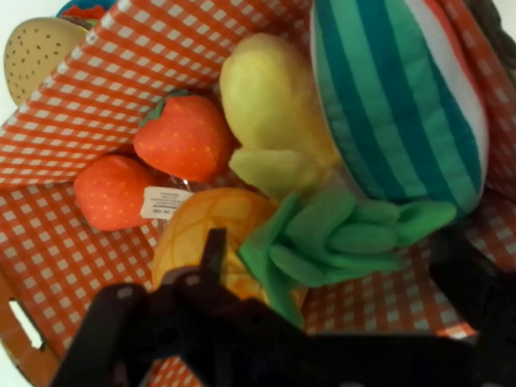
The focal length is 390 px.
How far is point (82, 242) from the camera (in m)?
0.266
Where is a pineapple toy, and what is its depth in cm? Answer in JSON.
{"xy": [210, 214], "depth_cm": 18.9}
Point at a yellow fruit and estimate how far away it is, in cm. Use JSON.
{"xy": [275, 96], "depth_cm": 18.2}
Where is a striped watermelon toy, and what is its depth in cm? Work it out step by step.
Location: (399, 102)
Opposite edges: (324, 108), (484, 108)
Apparent size = 484 - 324 = 160 px
Real size ~ 5.5 cm
Distance from the camera = focal length * real size / apparent size = 390 * 5.5 / 160 = 13.4 cm
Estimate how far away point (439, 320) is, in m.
0.154
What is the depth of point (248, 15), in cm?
19.2
